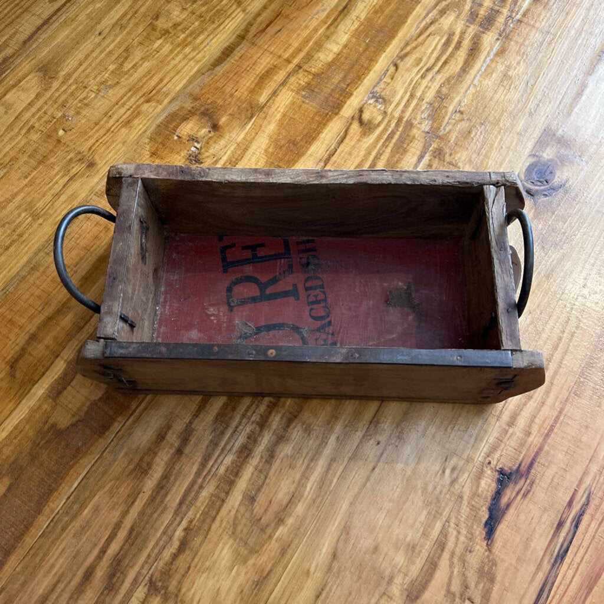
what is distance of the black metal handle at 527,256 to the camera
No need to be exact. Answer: ~23 inches.
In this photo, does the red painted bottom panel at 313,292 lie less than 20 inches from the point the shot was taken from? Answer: Nope.
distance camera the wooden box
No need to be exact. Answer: ~27 inches.
